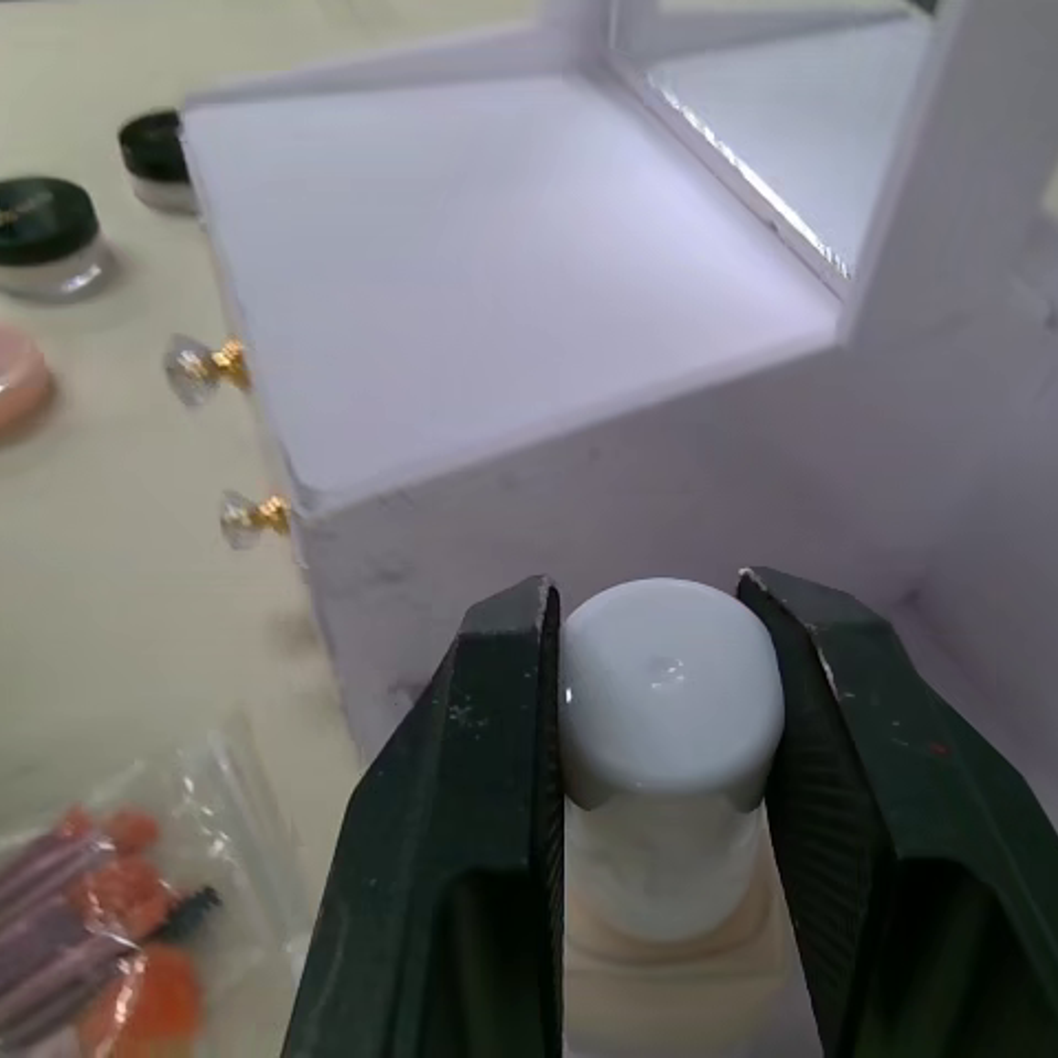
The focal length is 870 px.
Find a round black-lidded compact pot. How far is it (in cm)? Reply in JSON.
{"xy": [31, 232], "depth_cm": 35.2}
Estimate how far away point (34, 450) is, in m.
0.31
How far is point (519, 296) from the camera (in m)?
0.19
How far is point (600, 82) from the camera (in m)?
0.27
